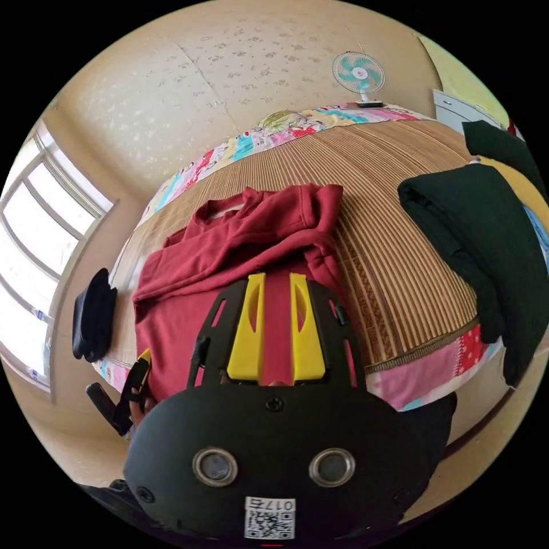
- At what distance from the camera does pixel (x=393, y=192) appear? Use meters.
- Close to 0.24 meters.
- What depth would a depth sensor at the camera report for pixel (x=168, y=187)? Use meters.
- 1.11 meters.
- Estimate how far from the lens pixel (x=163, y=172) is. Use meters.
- Estimated at 1.25 meters.
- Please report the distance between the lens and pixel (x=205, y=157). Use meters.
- Roughly 1.11 meters from the viewpoint.
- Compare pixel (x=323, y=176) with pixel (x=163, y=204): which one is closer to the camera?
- It's pixel (x=323, y=176).
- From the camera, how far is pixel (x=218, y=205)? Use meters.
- The depth is 0.41 meters.
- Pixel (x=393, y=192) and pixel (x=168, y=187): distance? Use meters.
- They're about 1.60 meters apart.
